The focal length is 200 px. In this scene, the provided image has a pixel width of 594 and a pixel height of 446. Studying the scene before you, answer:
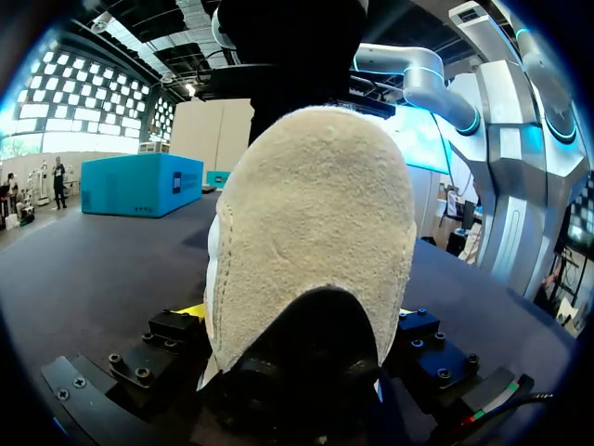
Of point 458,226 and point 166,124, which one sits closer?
point 458,226

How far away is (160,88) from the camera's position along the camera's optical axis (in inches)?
140.74

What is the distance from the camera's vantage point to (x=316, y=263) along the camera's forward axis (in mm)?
54

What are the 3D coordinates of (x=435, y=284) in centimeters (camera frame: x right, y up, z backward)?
(18.8, -7.7, -20.6)

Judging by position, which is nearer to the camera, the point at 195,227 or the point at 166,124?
the point at 195,227

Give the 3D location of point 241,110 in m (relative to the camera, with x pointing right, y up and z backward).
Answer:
(-0.663, 1.456, -2.061)

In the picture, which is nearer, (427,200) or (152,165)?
(152,165)

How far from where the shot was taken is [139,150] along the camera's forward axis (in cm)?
292.9

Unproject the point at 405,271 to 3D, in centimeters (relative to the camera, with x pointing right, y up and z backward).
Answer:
(3.6, -1.5, -5.7)

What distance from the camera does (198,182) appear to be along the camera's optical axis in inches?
24.36

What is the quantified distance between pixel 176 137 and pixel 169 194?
249.7 centimetres

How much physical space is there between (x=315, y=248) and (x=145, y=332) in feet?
0.432

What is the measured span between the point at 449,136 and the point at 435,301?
2.198 metres

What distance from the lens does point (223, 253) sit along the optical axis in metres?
0.056

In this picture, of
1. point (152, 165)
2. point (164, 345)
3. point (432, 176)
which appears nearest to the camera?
point (164, 345)

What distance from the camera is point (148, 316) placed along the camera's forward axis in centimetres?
10.5

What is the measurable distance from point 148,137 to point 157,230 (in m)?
5.852

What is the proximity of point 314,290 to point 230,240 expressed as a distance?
0.092 ft

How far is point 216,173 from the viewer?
165.4 centimetres

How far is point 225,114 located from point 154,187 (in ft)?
7.468

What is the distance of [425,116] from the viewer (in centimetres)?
139.1

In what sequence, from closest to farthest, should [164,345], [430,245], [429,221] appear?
[164,345] < [430,245] < [429,221]

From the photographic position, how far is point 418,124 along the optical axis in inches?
57.21
